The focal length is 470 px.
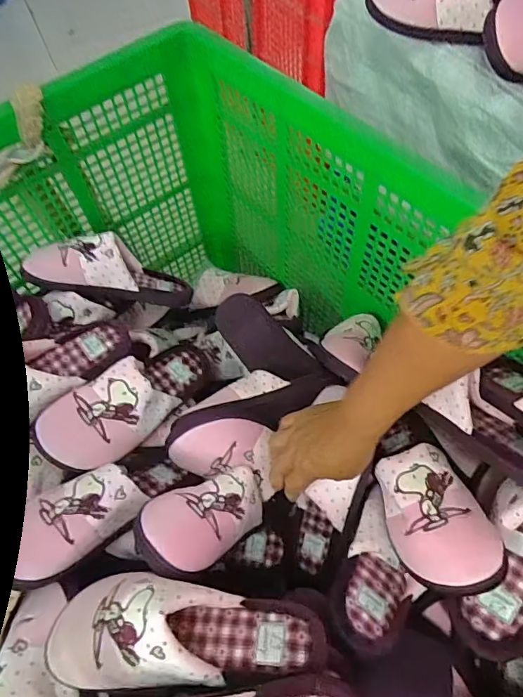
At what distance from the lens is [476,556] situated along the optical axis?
0.435 meters

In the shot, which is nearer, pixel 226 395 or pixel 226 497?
pixel 226 497

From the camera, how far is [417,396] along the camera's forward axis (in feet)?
1.269

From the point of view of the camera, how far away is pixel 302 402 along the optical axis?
610 mm

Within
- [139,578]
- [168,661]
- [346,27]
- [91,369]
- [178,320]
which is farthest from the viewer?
[178,320]

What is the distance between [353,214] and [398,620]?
471mm

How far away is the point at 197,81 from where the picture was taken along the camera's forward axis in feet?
2.160

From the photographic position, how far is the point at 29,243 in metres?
0.690

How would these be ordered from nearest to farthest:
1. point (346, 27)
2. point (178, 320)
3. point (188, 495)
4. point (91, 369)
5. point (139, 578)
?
point (139, 578), point (188, 495), point (91, 369), point (346, 27), point (178, 320)

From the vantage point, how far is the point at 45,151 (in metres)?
0.614

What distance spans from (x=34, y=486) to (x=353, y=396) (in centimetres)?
38.9

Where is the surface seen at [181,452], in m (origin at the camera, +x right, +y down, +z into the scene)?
(-0.097, 0.125, 0.561)

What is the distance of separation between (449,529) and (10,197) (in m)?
0.665

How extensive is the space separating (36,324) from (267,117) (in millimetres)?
404

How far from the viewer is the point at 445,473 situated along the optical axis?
492 mm

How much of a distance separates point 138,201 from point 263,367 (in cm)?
35.8

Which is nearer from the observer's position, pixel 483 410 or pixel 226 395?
pixel 483 410

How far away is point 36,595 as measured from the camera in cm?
46.6

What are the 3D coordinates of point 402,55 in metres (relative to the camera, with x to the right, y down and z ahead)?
(0.193, -0.401, 0.638)

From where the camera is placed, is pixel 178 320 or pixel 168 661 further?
pixel 178 320

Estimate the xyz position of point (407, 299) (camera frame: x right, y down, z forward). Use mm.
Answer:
(105, -35, 335)

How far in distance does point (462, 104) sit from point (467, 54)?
61mm

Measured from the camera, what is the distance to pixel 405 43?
63.2cm
